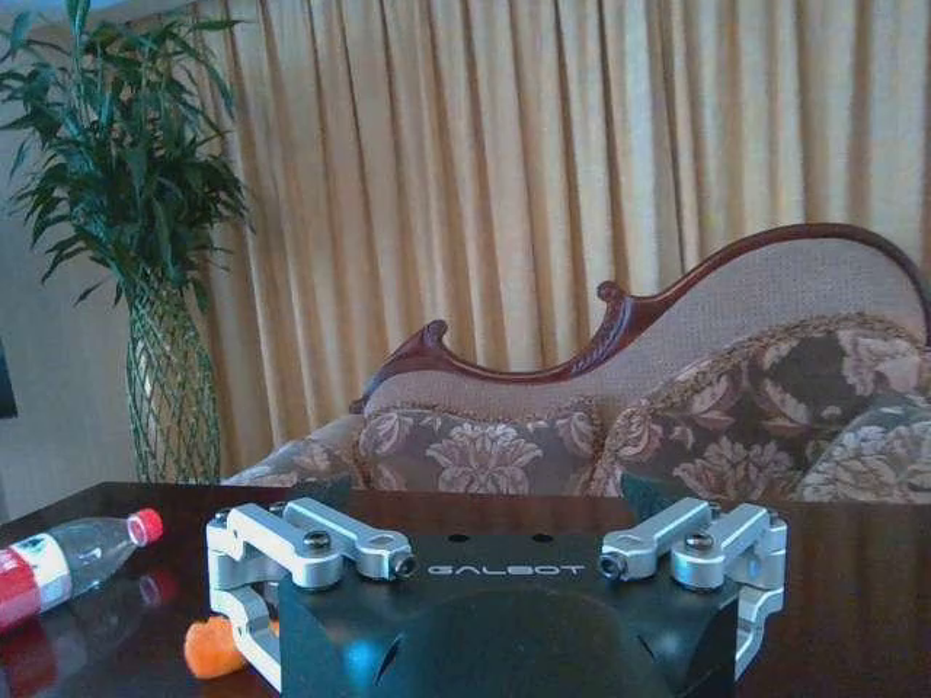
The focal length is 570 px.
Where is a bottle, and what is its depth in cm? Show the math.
Position in the image: (60, 563)
Endpoints: (57, 526), (87, 589)
Size in the image = √((87 - 57)² + (589 - 526)²) = 70 px
Physical size ≈ 6.1 cm
Distance = focal length × physical size / size in the image = 570 × 6.1 / 70 = 49.7 cm
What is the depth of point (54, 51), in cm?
255.4
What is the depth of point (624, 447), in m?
1.45
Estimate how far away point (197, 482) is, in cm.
226.4
